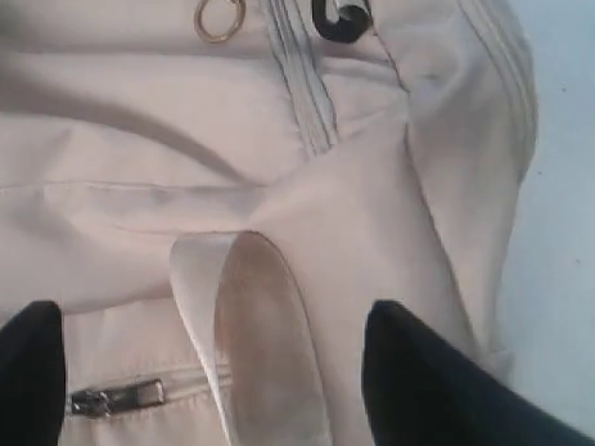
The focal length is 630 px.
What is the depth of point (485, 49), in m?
0.29
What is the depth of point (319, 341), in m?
0.28
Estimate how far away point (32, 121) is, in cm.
29.1
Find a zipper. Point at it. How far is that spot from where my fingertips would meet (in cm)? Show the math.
Where the fingertips would meet: pixel (215, 345), depth ≈ 12.0 cm
Zipper: pixel (149, 391), depth ≈ 27.1 cm
Forward = object depth - fingertip depth = 27.1 - 12.0 = 15.1 cm
Right of the fingertips ≈ -2.6 cm
Down from the fingertips ≈ 6.0 cm
Total distance = sqrt(forward^2 + right^2 + down^2) = sqrt(15.1^2 + (-2.6)^2 + 6.0^2) = 16.5 cm
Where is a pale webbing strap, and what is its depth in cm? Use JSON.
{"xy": [238, 298], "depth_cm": 28.0}
